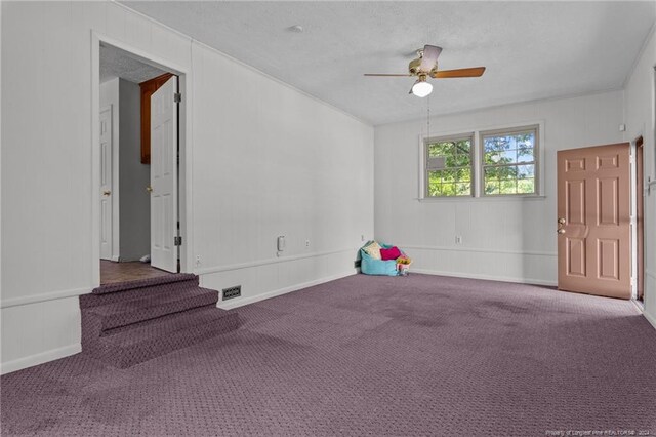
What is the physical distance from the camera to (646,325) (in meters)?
3.54

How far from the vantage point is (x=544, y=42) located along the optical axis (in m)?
3.79

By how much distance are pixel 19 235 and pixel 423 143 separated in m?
5.89

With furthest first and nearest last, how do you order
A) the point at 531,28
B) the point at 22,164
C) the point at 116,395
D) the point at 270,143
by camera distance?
the point at 270,143 → the point at 531,28 → the point at 22,164 → the point at 116,395

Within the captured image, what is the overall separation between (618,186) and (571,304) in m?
1.64

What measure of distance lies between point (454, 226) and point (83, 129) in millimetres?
5455

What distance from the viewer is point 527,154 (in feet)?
19.3

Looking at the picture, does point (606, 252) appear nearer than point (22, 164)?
No

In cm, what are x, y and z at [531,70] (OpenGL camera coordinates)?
(245, 178, -453)

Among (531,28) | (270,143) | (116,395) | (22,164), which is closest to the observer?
(116,395)

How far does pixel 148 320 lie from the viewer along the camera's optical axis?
3.04 metres

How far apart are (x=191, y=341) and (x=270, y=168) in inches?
94.6

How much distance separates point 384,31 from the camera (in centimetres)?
356

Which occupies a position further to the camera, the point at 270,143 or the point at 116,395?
the point at 270,143

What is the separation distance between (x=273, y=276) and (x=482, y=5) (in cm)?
363

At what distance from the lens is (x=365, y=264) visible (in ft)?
21.7

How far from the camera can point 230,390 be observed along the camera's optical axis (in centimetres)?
225

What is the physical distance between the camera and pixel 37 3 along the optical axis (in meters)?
2.69

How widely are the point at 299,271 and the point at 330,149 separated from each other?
2.04 m

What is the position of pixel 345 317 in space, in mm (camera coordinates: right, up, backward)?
(185, -1019, -3873)

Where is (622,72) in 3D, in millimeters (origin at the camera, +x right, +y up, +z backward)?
(3593, 1781, -4582)

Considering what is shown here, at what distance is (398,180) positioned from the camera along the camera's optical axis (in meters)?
7.05

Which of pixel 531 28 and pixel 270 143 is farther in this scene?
pixel 270 143
